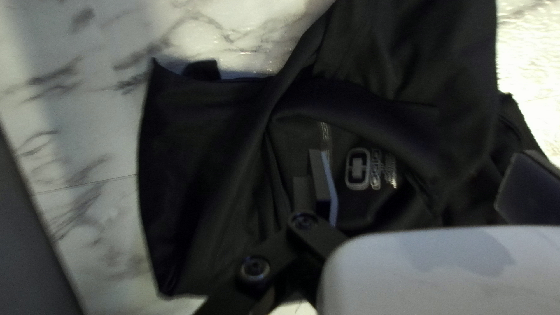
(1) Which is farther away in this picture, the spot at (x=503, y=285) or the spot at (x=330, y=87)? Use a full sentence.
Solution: Between the spot at (x=503, y=285) and the spot at (x=330, y=87), the object deeper in the scene is the spot at (x=330, y=87).
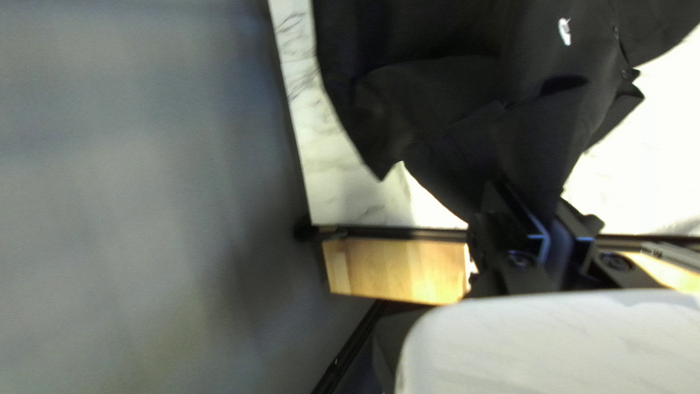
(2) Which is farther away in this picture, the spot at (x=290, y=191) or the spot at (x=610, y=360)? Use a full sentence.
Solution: Between the spot at (x=290, y=191) and the spot at (x=610, y=360), the object deeper in the scene is the spot at (x=290, y=191).
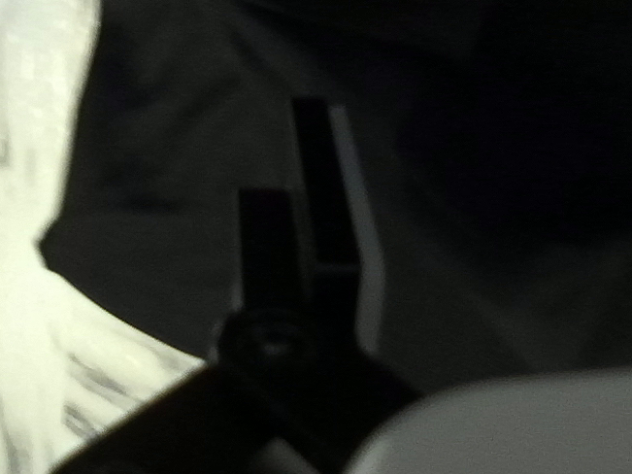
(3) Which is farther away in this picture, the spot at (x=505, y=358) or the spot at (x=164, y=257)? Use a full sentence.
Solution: Between the spot at (x=505, y=358) and the spot at (x=164, y=257), the object deeper in the scene is the spot at (x=164, y=257).
